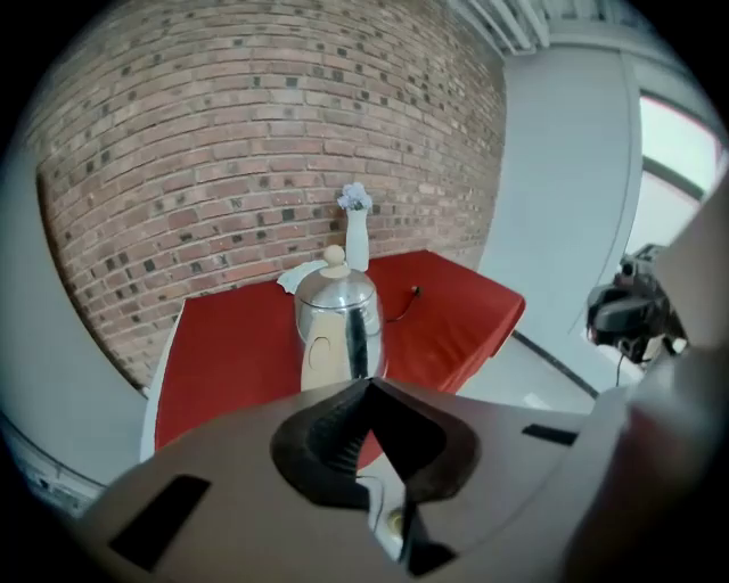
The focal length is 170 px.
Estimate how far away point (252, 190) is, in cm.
45.0
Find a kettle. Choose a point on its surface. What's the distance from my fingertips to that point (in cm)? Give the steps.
Where the fingertips would meet: pixel (376, 371), depth: about 11.0 cm
Kettle: pixel (336, 323), depth: about 16.7 cm
Ahead = object depth - fingertip depth = 16.7 - 11.0 = 5.7 cm
Right of the fingertips: about -3.6 cm
Down from the fingertips: about -2.2 cm
Straight-line distance = sqrt(ahead^2 + right^2 + down^2) = sqrt(5.7^2 + (-3.6)^2 + (-2.2)^2) = 7.1 cm
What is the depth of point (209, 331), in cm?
36.4
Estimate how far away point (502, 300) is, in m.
0.55
